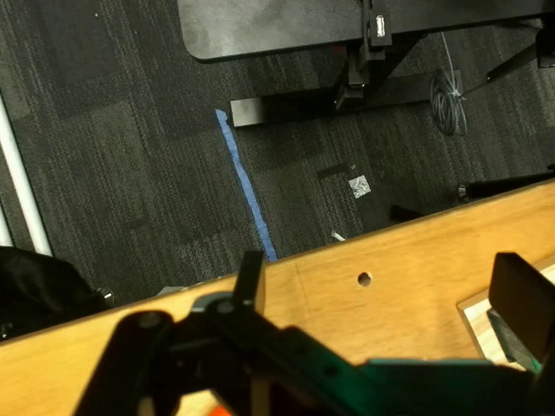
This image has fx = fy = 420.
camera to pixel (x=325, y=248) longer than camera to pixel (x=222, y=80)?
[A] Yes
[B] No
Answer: B
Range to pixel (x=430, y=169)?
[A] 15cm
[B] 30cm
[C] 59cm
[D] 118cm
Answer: D
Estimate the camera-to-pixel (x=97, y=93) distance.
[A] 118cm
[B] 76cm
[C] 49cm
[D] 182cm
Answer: A
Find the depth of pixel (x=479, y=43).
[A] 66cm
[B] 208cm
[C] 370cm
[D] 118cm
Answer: D
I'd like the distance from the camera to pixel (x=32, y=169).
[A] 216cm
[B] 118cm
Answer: B
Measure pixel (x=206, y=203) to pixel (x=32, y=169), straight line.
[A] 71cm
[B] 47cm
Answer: B
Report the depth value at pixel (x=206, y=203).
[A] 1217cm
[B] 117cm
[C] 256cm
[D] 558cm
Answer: B
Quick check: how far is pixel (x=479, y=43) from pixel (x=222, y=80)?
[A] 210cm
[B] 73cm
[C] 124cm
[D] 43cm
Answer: B
